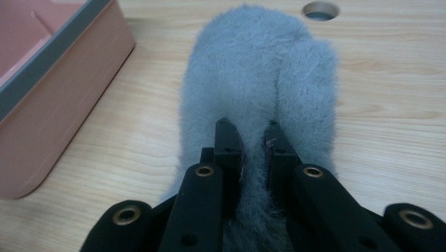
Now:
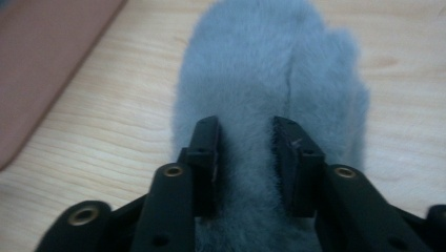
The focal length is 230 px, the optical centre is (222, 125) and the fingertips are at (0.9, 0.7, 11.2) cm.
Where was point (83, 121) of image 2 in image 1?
[100, 150]
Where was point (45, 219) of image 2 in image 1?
[72, 231]
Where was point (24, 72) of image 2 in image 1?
[58, 112]
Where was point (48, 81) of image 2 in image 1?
[73, 118]
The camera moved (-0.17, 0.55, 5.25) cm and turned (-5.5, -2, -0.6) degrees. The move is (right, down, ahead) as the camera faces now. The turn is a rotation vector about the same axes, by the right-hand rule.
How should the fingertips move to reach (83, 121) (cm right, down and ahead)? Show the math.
In image 1: (100, 150)
Lens distortion: small
Without the rotation = (100, 150) rotated by (5.5, 2, 0.6) degrees = (111, 126)
Shift in x = 111 - 83 = 28 px
Pixels from centre = 111 - 222 = -111 px
Depth = (focal length * move right - pixels from centre * move ahead) / shift = (230 * (-0.17) - (-111) * 5.25) / 28 = (-39.1 - (-582.75)) / 28 = 543.65 / 28 = 19.4 cm
Right of the camera: about -11.9 cm
Down from the camera: about -0.4 cm
From the fingertips = (right, down, depth) - fingertips = (-11.9, -0.4, 19.4) - (0.9, 0.7, 11.2) = (-12.8, -1.1, 8.2) cm
Between the fingers? no
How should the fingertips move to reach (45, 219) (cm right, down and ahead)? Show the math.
In image 1: (72, 231)
Lens distortion: small
Without the rotation = (72, 231) rotated by (5.5, 2, 0.6) degrees = (88, 202)
Shift in x = 88 - 45 = 43 px
Pixels from centre = 88 - 222 = -134 px
Depth = (focal length * move right - pixels from centre * move ahead) / shift = (230 * (-0.17) - (-134) * 5.25) / 43 = (-39.1 - (-703.5)) / 43 = 664.4 / 43 = 15.5 cm
Right of the camera: about -12.1 cm
Down from the camera: about 6.5 cm
From the fingertips = (right, down, depth) - fingertips = (-12.1, 6.5, 15.5) - (0.9, 0.7, 11.2) = (-13.0, 5.8, 4.3) cm
Between the fingers? no
